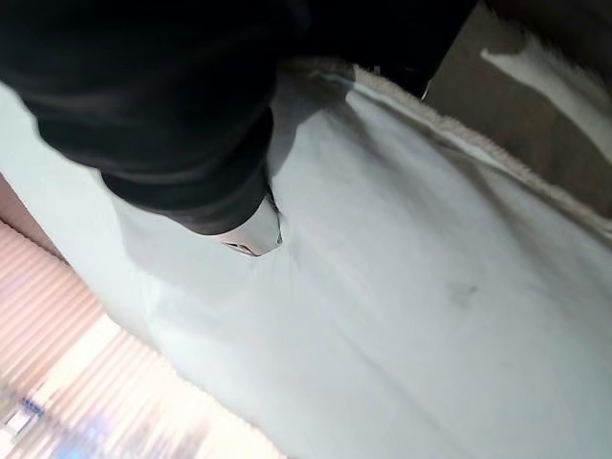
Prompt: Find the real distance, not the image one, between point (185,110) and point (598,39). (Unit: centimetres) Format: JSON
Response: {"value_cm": 17.3}

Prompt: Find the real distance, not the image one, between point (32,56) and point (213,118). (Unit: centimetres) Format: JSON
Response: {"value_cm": 3.3}

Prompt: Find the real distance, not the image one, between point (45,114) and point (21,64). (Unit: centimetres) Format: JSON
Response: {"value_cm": 1.8}

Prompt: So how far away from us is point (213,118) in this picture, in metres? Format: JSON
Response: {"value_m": 0.071}

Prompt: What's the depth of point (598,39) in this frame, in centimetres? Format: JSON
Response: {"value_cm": 12.4}

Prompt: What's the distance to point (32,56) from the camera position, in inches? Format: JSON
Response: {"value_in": 2.0}

